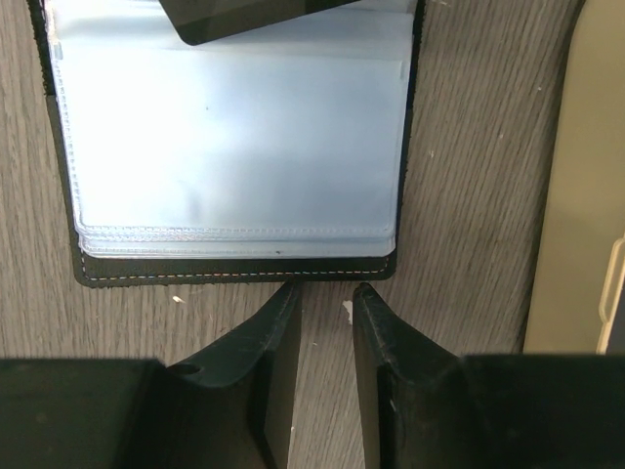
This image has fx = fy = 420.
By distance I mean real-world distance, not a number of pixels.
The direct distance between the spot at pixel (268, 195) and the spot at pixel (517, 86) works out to 85 millimetres.
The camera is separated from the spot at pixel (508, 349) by 168 millimetres.
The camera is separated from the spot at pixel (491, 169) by 139 millimetres.
